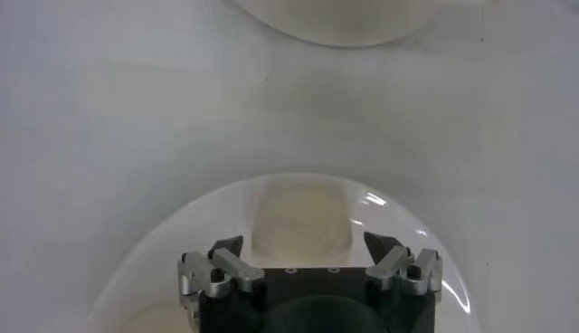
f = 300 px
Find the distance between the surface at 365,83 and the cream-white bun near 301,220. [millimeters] 143 millimeters
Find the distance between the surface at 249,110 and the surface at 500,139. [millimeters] 255 millimeters
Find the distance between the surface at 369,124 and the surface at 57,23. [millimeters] 279 millimeters
